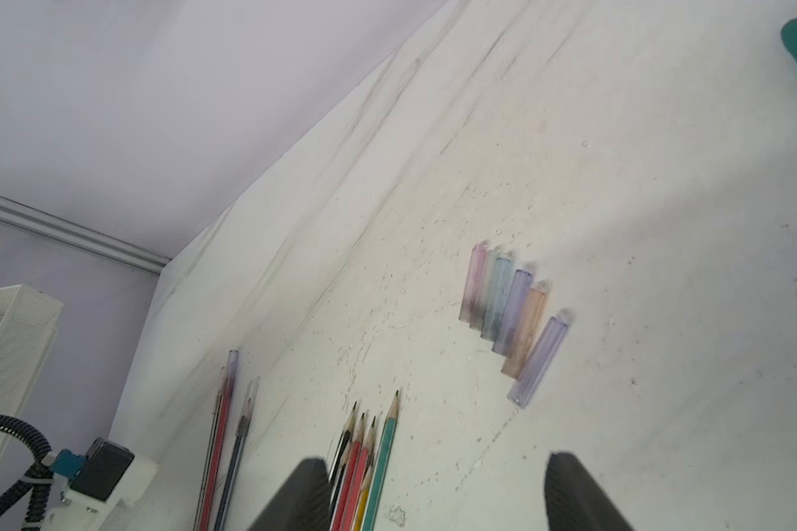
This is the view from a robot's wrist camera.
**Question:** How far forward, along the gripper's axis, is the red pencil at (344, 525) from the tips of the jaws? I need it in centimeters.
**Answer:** 10.4 cm

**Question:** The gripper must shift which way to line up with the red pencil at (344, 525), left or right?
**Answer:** Left

